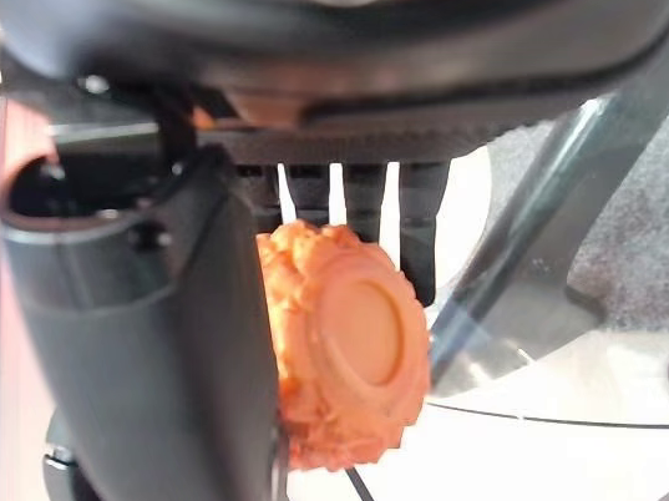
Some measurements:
Q1. I'm trying to figure out how much farther back the point at x=310, y=370 is than the point at x=336, y=72. Any idea (cm)?
A1. 5.3 cm.

Q2. Can you estimate how far the point at x=336, y=72 is from the point at x=42, y=251 (cm)?
A2. 3.8 cm.

Q3. How far from the point at x=538, y=119 is the point at x=310, y=370 (cm)?
A3. 7.6 cm.

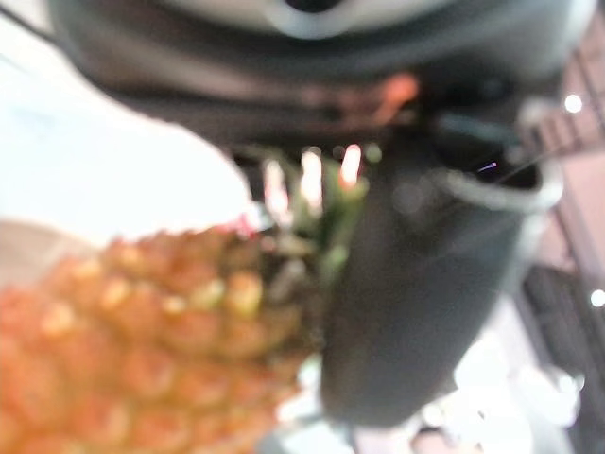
Q4. I'm trying to figure out how much farther back the point at x=150, y=259 is than the point at x=281, y=160. Any idea (cm)?
A4. 2.1 cm.

Q5. Can you estimate how far the point at x=150, y=259 is from the point at x=139, y=286 (cm)?
A5. 1.3 cm.

Q6. How far from the point at x=65, y=364 is the point at x=281, y=160 (cm)?
A6. 9.3 cm.

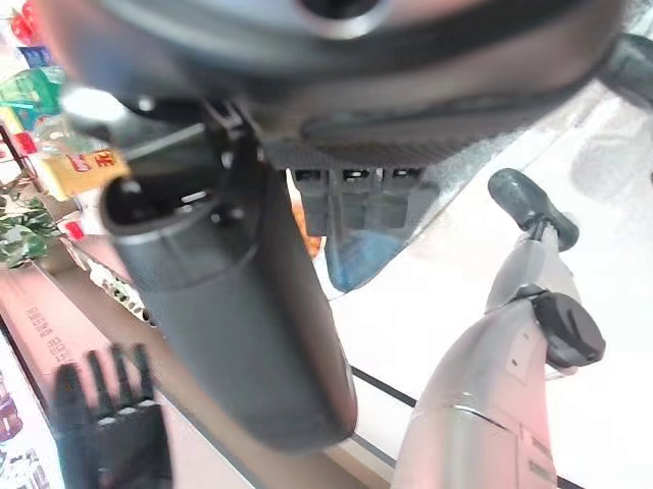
Q7. I'm trying to figure out how much farther back the point at x=539, y=339 is than the point at x=352, y=419. Any idea (cm)?
A7. 22.1 cm.

Q8. Can you estimate how far the point at x=352, y=419 is from the point at x=156, y=157 (cm)?
A8. 8.0 cm.

Q9. How far from the point at x=560, y=143 is the point at x=596, y=337 (cm)?
A9. 36.8 cm.

